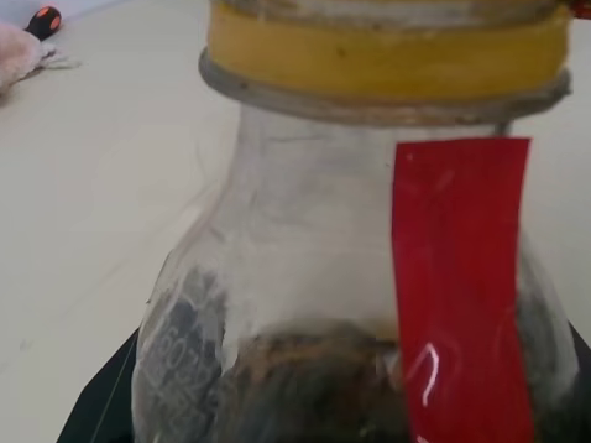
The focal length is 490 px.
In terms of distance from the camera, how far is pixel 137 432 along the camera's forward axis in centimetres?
6.5

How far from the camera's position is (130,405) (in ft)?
0.221

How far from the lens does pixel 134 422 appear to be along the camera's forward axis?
6.5 centimetres

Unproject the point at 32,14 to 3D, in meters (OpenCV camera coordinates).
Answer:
(-0.307, -0.242, 0.578)

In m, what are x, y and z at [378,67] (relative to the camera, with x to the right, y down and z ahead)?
(0.011, -0.021, 0.067)

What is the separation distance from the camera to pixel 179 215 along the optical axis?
11.70 inches

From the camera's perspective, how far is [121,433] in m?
0.063

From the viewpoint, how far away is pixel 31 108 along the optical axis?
0.427m

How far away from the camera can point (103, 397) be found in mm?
68

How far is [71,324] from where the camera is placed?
0.231 metres

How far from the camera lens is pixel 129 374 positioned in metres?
0.073
